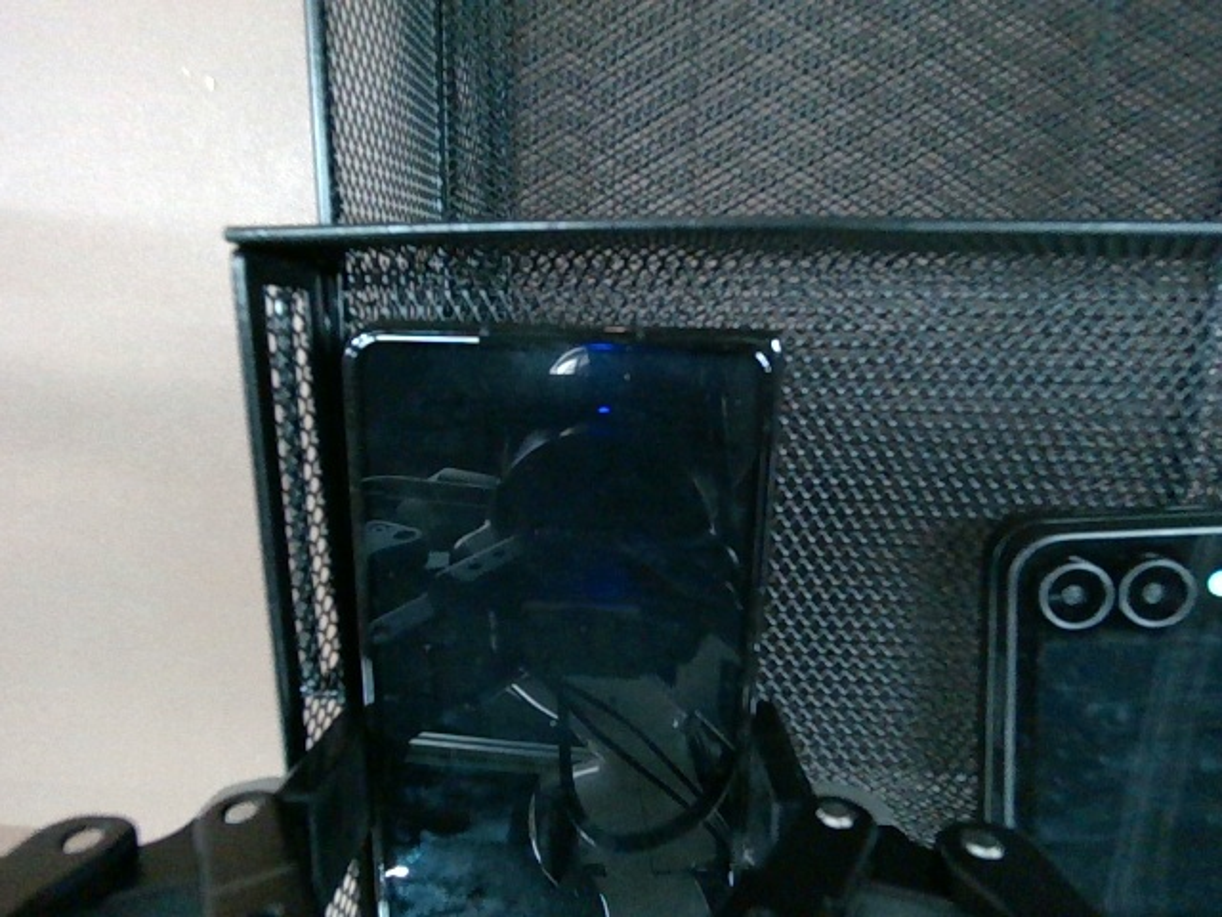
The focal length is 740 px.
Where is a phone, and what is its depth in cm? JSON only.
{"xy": [562, 486], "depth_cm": 13.7}
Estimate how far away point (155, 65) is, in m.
0.259
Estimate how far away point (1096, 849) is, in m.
0.134
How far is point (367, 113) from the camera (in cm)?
15.2
